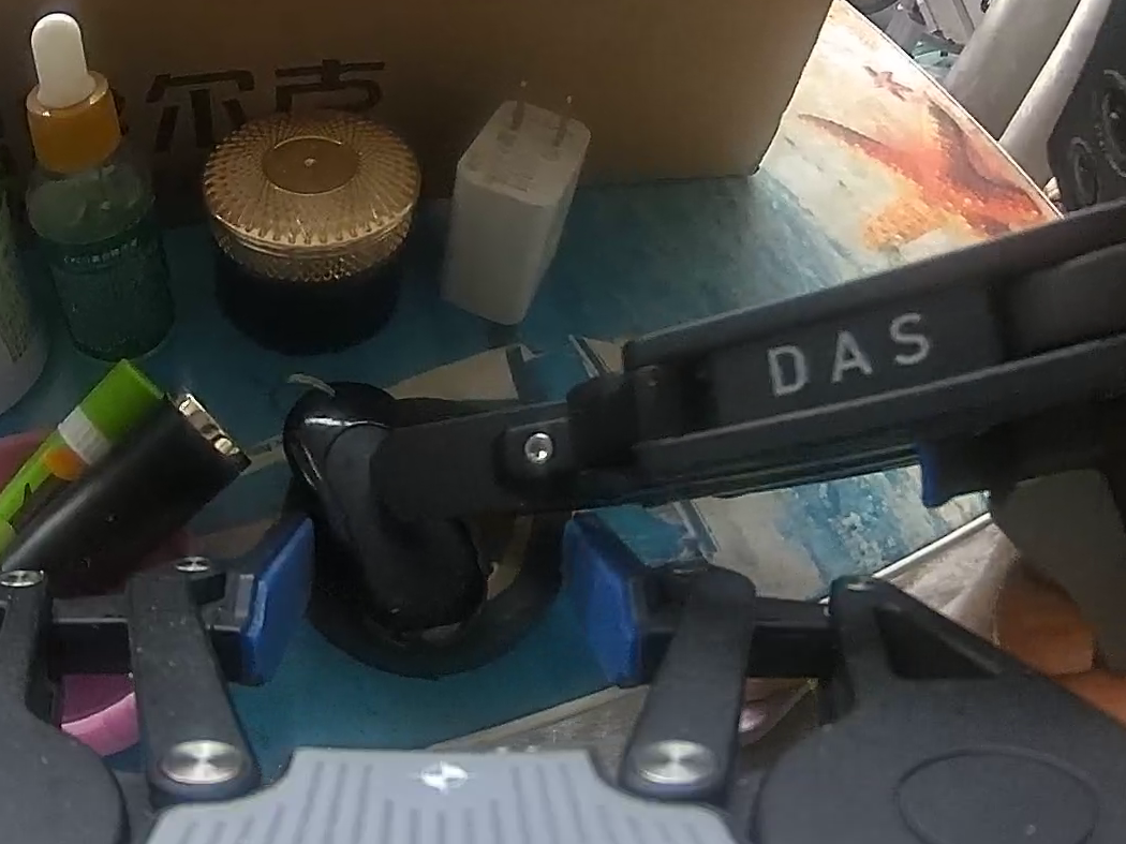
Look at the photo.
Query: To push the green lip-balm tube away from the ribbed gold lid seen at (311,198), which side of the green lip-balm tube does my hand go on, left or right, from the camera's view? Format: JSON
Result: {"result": "right"}
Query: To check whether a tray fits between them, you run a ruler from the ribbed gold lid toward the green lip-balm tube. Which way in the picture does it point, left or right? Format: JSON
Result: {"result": "left"}
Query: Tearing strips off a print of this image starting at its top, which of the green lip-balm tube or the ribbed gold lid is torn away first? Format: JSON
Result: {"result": "the ribbed gold lid"}
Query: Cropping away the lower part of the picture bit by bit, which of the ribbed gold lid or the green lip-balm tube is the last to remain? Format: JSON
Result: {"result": "the ribbed gold lid"}
